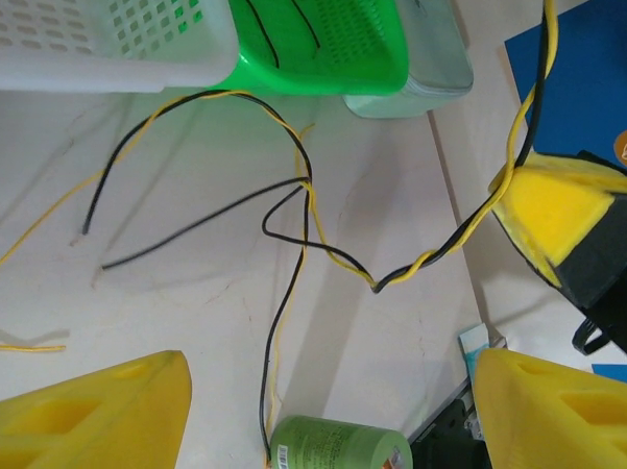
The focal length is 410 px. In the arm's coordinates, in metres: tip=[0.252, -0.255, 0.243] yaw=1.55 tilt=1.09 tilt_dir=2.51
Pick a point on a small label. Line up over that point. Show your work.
Small label: pixel (281, 447)
Spot straight below the gripper: (46, 374)
Gap right in the image: about 0.171 m
Gap up in the image: about -0.055 m
Image right, in the arm's axes = (cos(yaw), sin(yaw)) = (cos(1.55), sin(1.55)) = (0.021, 1.000)
Image up, in the arm's axes = (-sin(yaw), cos(yaw)) = (-1.000, 0.021)
Move = gap right * image right + gap up * image up = 0.171 * (0.021, 1.000) + (-0.055) * (-1.000, 0.021) = (0.059, 0.170) m
Goal = tip + move = (0.252, -0.255) + (0.059, 0.170) = (0.311, -0.085) m
Distance to move = sqrt(0.059^2 + 0.170^2) = 0.180 m
Lined up before the move (within 0.02 m)? 0.180 >= 0.02, so no
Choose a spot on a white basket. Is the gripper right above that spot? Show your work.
White basket: pixel (75, 30)
Spot straight below the gripper: (46, 374)
Gap right in the image: about -0.033 m, after correcting for the viewing angle (in raw pixels, the point is right of the landing spot)
Gap up in the image: about 0.226 m
Image right, in the arm's axes = (cos(yaw), sin(yaw)) = (cos(1.55), sin(1.55)) = (0.021, 1.000)
Image up, in the arm's axes = (-sin(yaw), cos(yaw)) = (-1.000, 0.021)
Move = gap right * image right + gap up * image up = -0.033 * (0.021, 1.000) + 0.226 * (-1.000, 0.021) = (-0.227, -0.028) m
Goal = tip + move = (0.252, -0.255) + (-0.227, -0.028) = (0.025, -0.283) m
Distance to move = sqrt((-0.227)^2 + (-0.028)^2) = 0.229 m
Lined up (within 0.02 m)? 0.229 >= 0.02, so no
